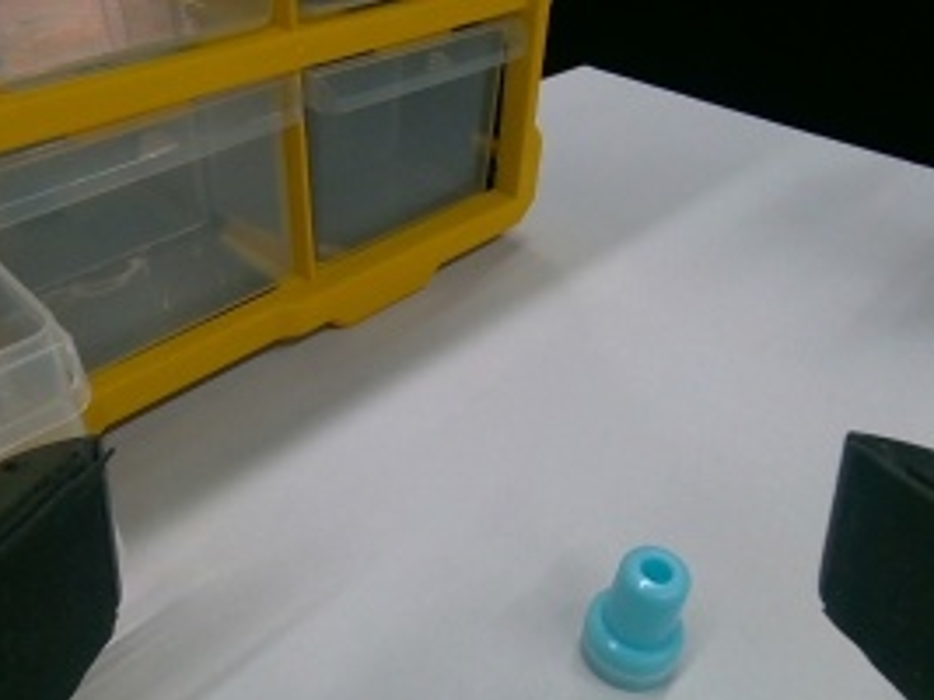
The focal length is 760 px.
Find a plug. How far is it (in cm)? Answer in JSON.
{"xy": [638, 617], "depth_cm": 19.2}
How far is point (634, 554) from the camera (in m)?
0.193
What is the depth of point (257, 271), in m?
0.294
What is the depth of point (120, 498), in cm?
25.4
